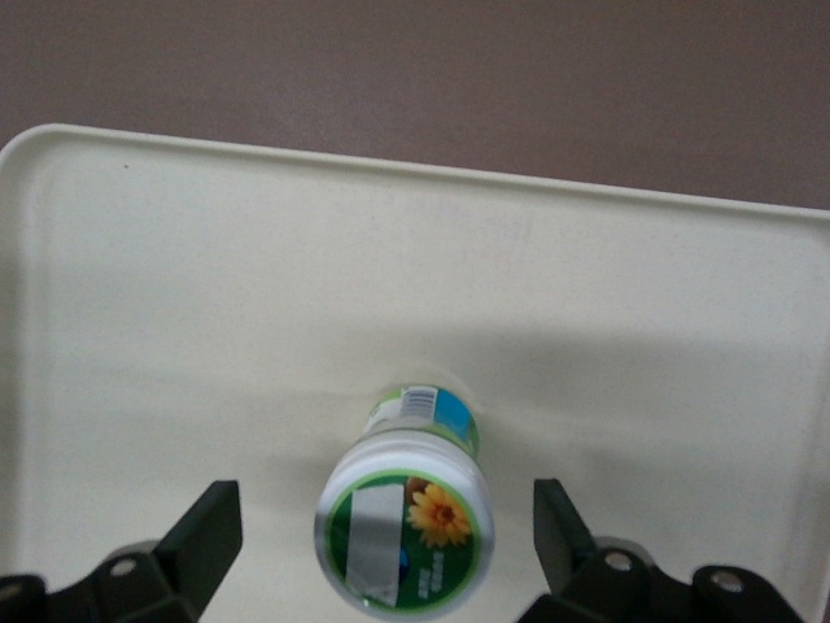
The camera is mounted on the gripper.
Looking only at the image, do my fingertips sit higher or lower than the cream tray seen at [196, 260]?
Lower.
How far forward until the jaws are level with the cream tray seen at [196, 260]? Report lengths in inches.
3.3 inches.
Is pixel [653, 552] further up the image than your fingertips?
No.
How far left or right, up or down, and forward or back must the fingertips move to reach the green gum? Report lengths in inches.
0.2 inches to the right, 0.5 inches down, 0.3 inches back.
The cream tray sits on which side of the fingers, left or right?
Left.
